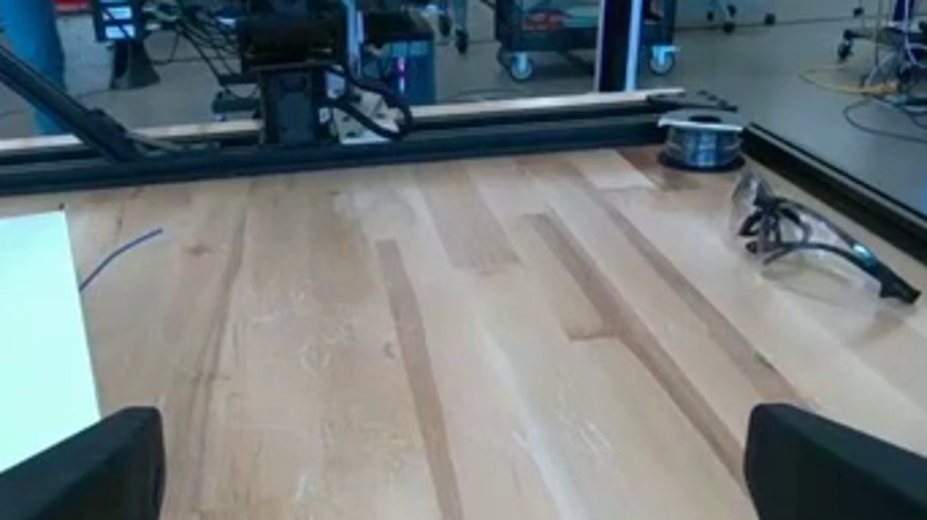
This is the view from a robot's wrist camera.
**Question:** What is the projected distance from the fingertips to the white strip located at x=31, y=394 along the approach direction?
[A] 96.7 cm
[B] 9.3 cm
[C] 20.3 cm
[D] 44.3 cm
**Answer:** C

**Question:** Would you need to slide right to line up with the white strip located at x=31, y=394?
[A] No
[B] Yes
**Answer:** A

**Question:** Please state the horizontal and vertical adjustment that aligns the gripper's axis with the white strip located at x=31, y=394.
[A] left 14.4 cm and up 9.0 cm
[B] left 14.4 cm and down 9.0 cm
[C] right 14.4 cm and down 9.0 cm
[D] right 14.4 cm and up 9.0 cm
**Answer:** B

